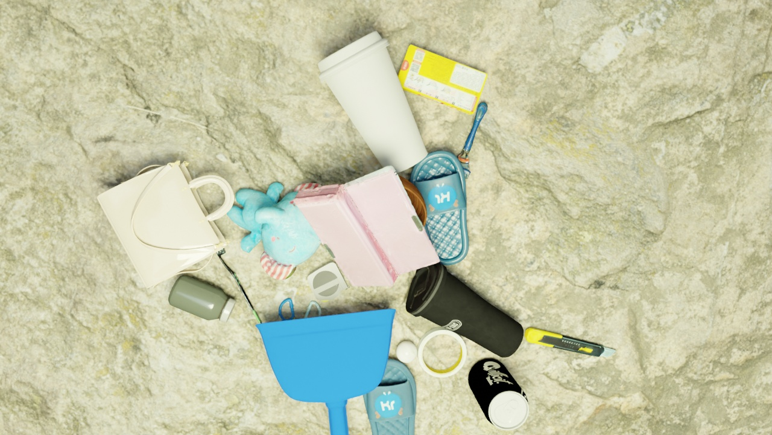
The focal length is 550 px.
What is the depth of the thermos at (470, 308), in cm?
101.4
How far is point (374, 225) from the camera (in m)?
0.90
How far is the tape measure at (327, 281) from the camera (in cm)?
102.6
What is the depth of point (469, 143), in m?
1.00
